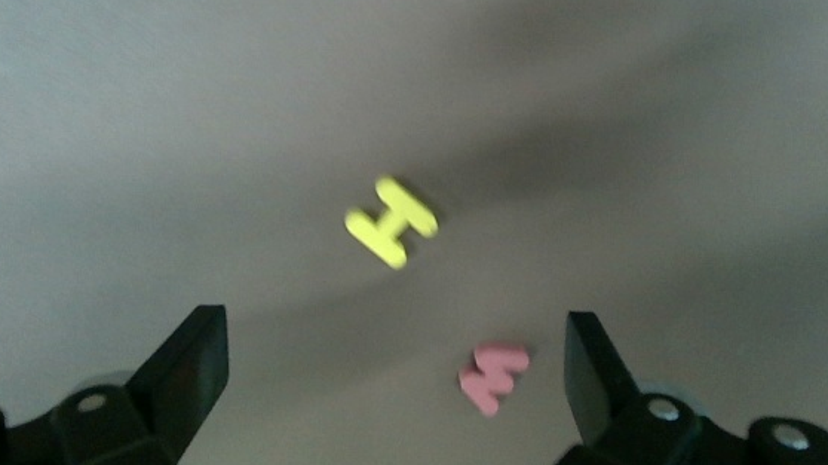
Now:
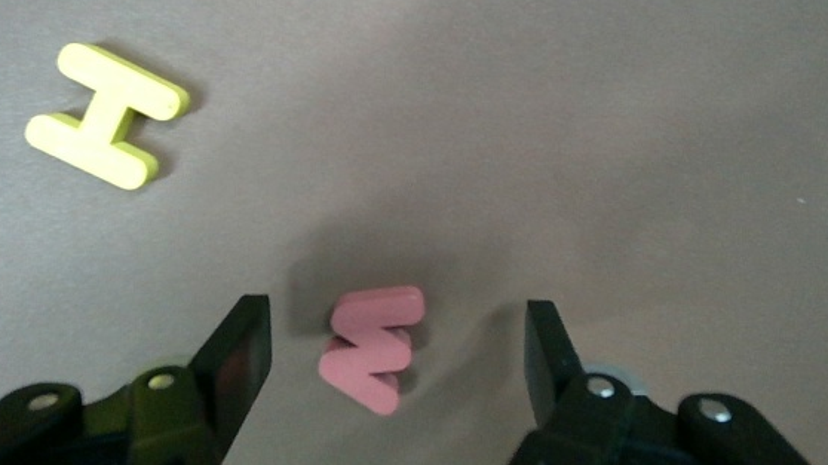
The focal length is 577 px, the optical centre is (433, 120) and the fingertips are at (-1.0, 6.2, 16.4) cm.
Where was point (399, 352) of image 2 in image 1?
[507, 383]
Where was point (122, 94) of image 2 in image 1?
[405, 214]
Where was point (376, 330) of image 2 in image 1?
[499, 368]
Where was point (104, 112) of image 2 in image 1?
[393, 222]
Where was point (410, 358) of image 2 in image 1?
[512, 387]
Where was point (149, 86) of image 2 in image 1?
[423, 215]
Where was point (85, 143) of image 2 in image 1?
[379, 238]
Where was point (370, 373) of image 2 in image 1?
[487, 391]
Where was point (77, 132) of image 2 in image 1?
[376, 231]
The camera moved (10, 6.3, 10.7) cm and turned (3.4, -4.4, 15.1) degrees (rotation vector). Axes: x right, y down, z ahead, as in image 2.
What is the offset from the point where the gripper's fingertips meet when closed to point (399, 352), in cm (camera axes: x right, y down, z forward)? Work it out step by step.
Same point in image 1: (507, 383)
Lens distortion: small
Without the rotation = (507, 383) rotated by (-3.4, 4.4, -15.1) degrees = (629, 394)
Disparity in x = 629 - 399 = 230 px
Pixels from centre = 629 - 433 = 196 px
Depth = (focal length * move right - pixels from centre * move ahead) / disparity = (577 * 10 - 196 * 10.7) / 230 = (5770 - 2097.2) / 230 = 3672.8 / 230 = 16.0 cm
Right of the camera = (x - centre x) * depth / focal length = (399 - 433) * 16.0 / 577 = -0.9 cm
Down from the camera = (y - centre y) * depth / focal length = (352 - 120) * 16.0 / 577 = 6.4 cm
Offset = (right, down, depth) - fingertips = (-0.9, 6.4, 16.0) - (-1.0, 6.2, 16.4) = (0.1, 0.2, -0.4) cm
Between the fingers? yes
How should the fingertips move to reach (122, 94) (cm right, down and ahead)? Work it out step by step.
Same point in image 1: (405, 214)
Lens distortion: small
Without the rotation = (405, 214) rotated by (-3.4, 4.4, -15.1) degrees = (479, 248)
Disparity in x = 479 - 122 = 357 px
Pixels from centre = 479 - 433 = 46 px
Depth = (focal length * move right - pixels from centre * move ahead) / disparity = (577 * 10 - 46 * 10.7) / 357 = (5770 - 492.2) / 357 = 5277.8 / 357 = 14.8 cm
Right of the camera = (x - centre x) * depth / focal length = (122 - 433) * 14.8 / 577 = -8.0 cm
Down from the camera = (y - centre y) * depth / focal length = (94 - 120) * 14.8 / 577 = -0.7 cm
Offset = (right, down, depth) - fingertips = (-8.0, -0.7, 14.8) - (-1.0, 6.2, 16.4) = (-7.0, -6.9, -1.6) cm
Between the fingers? no
